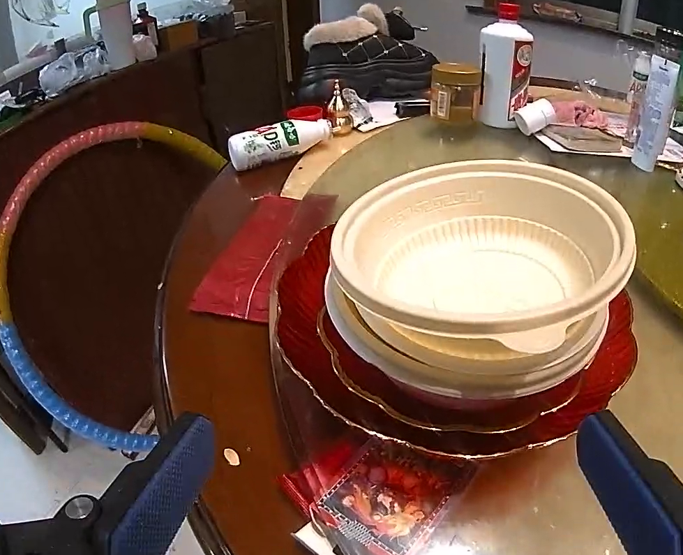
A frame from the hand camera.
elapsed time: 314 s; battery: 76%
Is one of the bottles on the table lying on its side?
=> Yes, it is.
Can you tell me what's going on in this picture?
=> A gripper is reaching toward a cluttered round table with stacked pale bowls on a red scalloped dish, surrounded by bottles, a jar and red packets, with a colorful hoop off to the left.
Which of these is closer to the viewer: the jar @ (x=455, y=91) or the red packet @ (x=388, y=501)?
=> red packet
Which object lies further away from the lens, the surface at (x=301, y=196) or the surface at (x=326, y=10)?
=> surface at (x=326, y=10)
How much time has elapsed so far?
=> 314 s
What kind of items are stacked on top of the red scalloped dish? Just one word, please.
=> Bowls
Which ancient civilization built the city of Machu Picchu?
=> The Inca built Machu Picchu in the 15th century.
